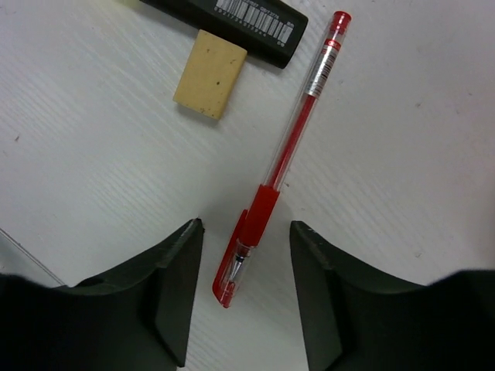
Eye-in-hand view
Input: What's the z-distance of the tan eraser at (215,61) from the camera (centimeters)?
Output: I'd estimate 12.7 centimeters.
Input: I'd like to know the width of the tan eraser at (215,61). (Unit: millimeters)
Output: Somewhere near 21 millimeters.
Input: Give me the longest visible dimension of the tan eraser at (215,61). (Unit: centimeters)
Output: About 3.1 centimeters.
